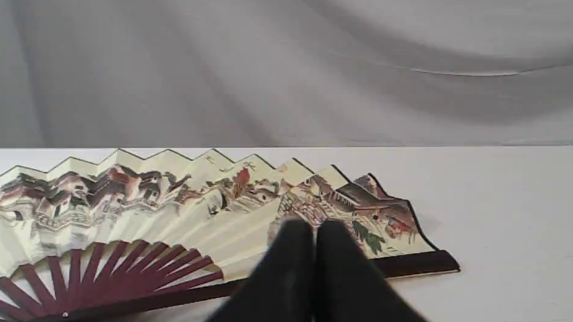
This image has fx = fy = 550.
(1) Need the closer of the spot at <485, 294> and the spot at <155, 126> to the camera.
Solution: The closer one is the spot at <485, 294>.
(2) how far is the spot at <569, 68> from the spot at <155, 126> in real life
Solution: Straight line: 1.14 m.
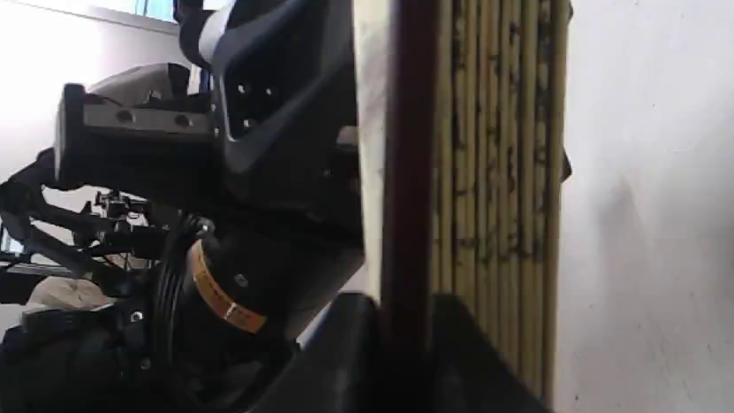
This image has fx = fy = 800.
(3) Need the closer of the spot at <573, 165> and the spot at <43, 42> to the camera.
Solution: The closer one is the spot at <573, 165>.
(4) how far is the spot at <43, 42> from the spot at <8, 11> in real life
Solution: Straight line: 0.21 m.
